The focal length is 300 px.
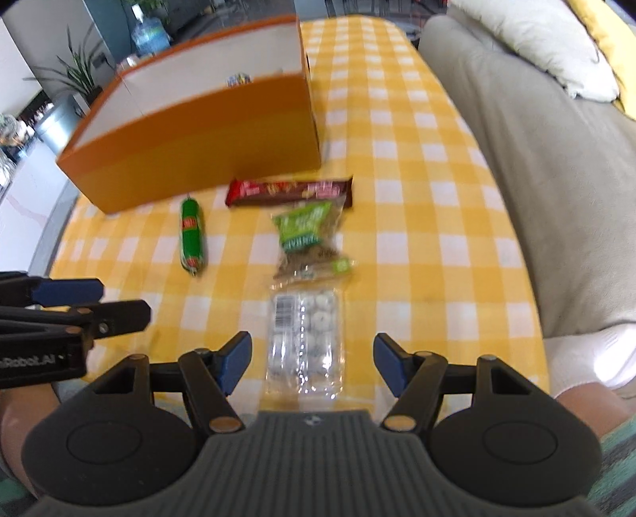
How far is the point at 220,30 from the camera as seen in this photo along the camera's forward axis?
1849 mm

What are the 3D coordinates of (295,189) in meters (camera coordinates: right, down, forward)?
(-0.018, -0.073, 0.271)

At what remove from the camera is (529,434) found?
4.4 centimetres

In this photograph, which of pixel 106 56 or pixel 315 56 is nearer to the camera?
pixel 315 56

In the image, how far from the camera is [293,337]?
20.3 centimetres

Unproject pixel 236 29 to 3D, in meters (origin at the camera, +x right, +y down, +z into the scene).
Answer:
(-0.108, -0.331, 0.303)

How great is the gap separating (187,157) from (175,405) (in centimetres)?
23.0

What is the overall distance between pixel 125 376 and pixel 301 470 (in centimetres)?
6.2

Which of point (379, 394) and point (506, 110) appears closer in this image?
point (379, 394)

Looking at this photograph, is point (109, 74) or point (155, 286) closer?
point (155, 286)

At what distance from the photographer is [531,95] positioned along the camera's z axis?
13.98 inches

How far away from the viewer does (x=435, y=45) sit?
59.3 centimetres

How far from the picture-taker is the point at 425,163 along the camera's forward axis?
0.28 metres

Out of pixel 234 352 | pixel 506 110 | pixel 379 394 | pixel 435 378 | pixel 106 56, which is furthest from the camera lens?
pixel 106 56

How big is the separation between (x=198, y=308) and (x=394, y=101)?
0.34 metres

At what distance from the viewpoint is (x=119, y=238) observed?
302 mm

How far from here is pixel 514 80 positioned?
0.38 m

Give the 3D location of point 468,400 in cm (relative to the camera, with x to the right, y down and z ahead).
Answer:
(11.0, 9.4, 17.8)

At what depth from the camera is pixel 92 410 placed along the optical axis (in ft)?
0.17

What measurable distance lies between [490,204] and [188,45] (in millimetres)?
443

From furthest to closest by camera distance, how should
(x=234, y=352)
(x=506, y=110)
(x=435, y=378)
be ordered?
(x=506, y=110) → (x=234, y=352) → (x=435, y=378)

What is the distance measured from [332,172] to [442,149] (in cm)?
12.9

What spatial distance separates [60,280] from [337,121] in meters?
0.33
